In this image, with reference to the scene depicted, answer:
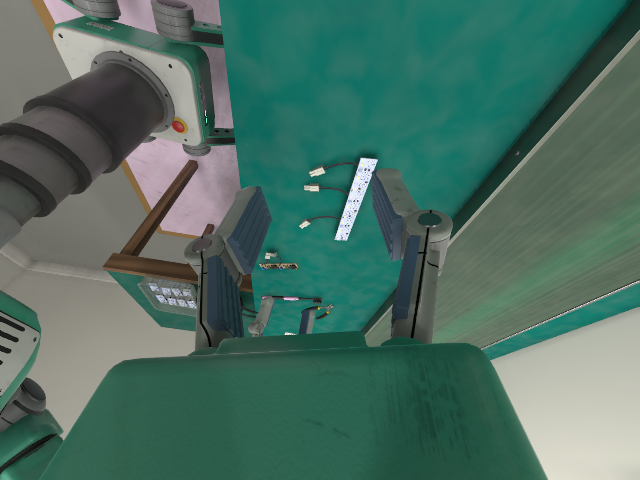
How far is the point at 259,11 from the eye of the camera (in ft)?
0.810

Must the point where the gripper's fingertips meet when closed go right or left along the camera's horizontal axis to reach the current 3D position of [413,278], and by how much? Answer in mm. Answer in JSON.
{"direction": "right", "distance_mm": 28}

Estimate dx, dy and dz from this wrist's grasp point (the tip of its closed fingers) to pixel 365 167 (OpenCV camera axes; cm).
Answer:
(6.7, -8.8, 23.4)

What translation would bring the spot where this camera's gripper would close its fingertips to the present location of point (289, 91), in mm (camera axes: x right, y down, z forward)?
(-36, -163, 175)

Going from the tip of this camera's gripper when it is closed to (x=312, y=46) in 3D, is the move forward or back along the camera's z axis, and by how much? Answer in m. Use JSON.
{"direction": "forward", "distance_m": 0.139}

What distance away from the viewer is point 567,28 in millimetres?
237

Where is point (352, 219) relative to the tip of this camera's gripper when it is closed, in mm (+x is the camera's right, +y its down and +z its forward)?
(59, -20, 320)

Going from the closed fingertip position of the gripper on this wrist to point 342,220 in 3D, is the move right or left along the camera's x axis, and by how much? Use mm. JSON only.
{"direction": "right", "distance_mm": 42}

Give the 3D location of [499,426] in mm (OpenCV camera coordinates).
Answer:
(24, 24, 33)

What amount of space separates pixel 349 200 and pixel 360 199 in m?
0.018

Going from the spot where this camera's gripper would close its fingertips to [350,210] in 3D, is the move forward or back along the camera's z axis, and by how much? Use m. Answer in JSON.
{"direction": "forward", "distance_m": 0.302}

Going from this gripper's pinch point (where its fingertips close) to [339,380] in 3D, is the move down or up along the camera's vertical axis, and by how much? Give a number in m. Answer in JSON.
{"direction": "down", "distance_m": 0.039}

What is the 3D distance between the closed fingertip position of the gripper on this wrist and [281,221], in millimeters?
362

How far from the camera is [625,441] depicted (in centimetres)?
59.2

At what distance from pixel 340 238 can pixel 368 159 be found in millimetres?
178

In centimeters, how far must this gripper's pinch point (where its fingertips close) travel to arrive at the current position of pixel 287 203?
32.5

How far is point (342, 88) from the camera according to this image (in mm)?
293

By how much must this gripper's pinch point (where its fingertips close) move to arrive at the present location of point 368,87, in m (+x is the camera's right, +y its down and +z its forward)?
(0.058, -0.161, 0.164)

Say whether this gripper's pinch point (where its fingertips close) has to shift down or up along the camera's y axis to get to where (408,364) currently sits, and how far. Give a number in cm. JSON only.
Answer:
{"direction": "down", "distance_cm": 3.7}

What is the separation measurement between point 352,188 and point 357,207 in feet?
0.145
